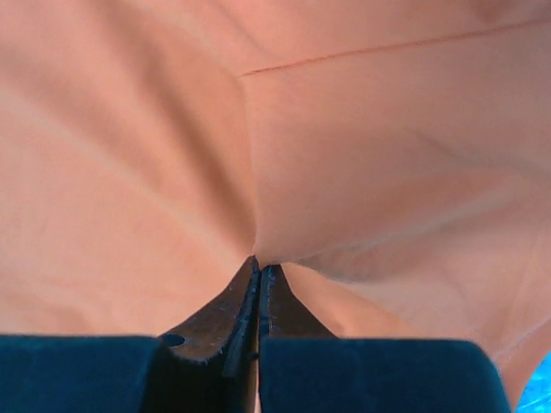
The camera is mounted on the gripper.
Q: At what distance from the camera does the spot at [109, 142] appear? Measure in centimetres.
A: 17.7 centimetres
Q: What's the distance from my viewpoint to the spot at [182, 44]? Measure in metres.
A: 0.152 metres
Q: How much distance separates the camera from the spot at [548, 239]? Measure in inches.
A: 7.1 inches
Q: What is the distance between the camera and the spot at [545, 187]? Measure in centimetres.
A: 16.7 centimetres
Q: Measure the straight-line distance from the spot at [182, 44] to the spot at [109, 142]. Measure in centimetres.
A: 5.6 centimetres
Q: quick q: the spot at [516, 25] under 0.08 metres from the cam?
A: no
